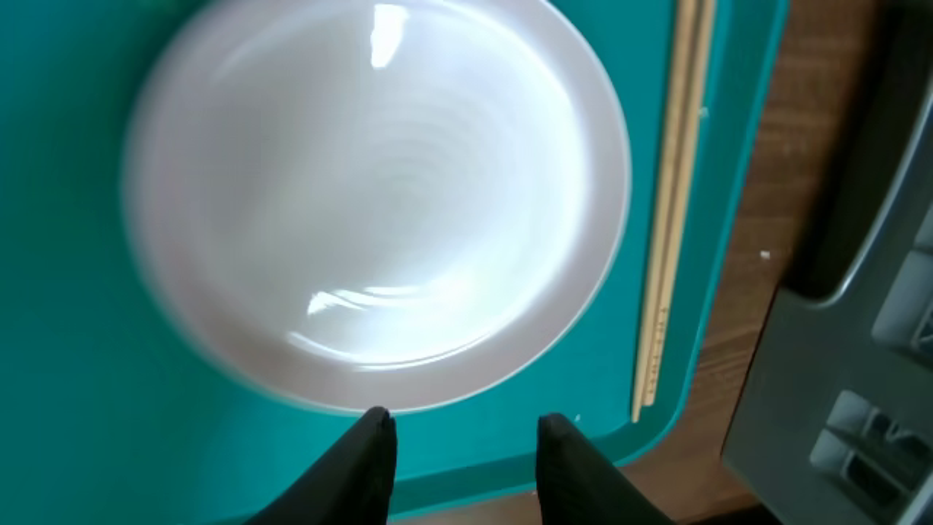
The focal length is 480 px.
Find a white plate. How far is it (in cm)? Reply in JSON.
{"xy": [381, 165], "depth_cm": 18.1}
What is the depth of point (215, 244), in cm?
18.0
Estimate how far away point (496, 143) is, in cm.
18.7
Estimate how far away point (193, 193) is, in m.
0.169
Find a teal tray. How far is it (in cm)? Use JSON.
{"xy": [143, 442], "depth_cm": 21.6}
